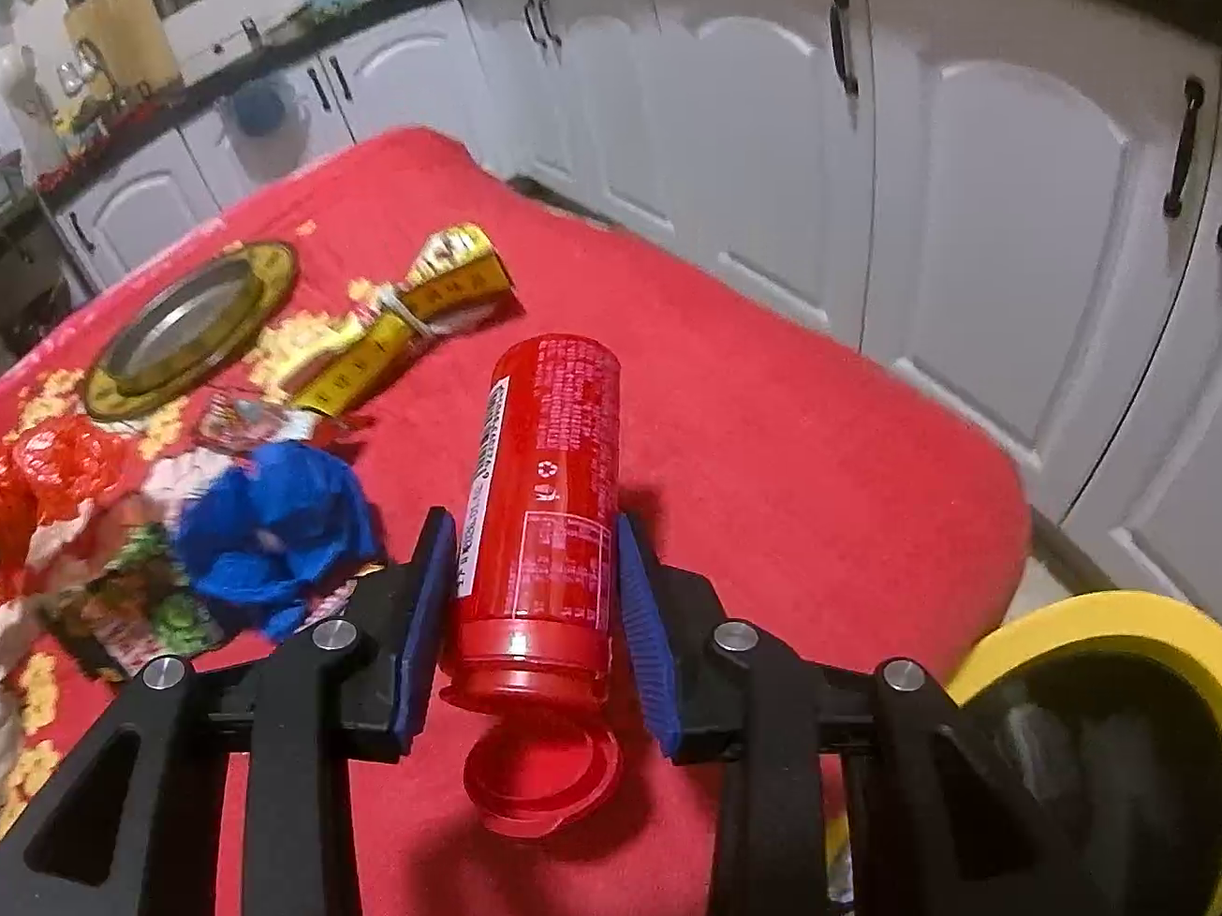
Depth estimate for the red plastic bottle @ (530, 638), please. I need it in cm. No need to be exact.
9
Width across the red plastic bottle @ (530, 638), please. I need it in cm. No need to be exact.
3
